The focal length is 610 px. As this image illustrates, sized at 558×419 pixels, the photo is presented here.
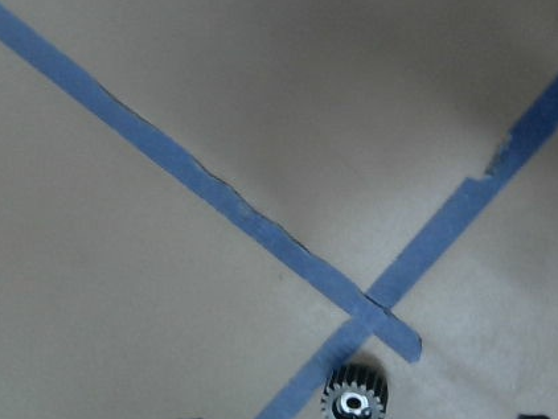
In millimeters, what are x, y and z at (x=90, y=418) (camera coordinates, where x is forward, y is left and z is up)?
(263, 80, -89)

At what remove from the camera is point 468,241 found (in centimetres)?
20.4

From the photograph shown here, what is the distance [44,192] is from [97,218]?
0.076 ft

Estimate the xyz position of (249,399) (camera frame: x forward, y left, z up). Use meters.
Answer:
(0.241, 0.012, -0.075)

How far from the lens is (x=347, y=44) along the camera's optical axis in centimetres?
19.9

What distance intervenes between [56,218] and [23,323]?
0.168ft

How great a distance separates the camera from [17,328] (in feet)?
0.854

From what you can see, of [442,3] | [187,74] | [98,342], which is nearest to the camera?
[442,3]

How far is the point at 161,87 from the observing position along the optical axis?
0.217 metres

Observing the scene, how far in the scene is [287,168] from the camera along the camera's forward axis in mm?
213

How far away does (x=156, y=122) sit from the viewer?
221mm

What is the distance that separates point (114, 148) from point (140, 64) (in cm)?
3.2

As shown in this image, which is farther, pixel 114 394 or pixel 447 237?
pixel 114 394

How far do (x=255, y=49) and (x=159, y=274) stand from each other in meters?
0.092

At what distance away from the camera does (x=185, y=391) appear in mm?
248

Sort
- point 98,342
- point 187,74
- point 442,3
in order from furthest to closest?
point 98,342 → point 187,74 → point 442,3

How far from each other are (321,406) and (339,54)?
0.423ft

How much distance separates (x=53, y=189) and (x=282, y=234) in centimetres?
9.0

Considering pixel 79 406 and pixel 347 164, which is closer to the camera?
pixel 347 164

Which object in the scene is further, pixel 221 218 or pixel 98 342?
pixel 98 342

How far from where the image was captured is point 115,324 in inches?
9.74

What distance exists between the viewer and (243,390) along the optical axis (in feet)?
0.789

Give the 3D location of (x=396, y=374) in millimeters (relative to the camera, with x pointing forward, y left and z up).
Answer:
(223, -43, -61)
